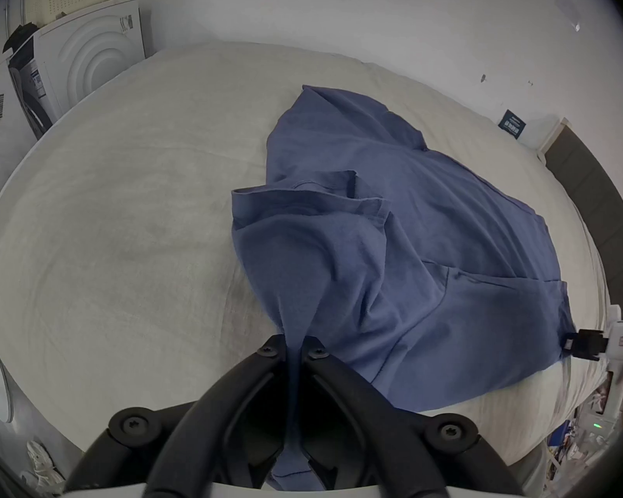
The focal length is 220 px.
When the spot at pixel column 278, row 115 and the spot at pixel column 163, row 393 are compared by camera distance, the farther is the spot at pixel column 278, row 115.
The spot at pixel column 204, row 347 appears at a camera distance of 6 inches.
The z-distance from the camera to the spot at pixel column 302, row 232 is 7 inches.
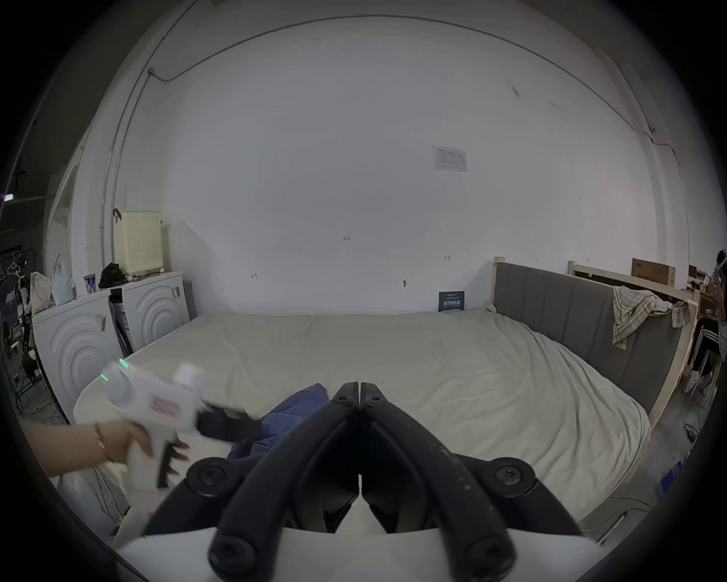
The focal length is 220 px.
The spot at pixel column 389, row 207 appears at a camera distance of 48 inches.
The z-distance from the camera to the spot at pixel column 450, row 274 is 50 inches.
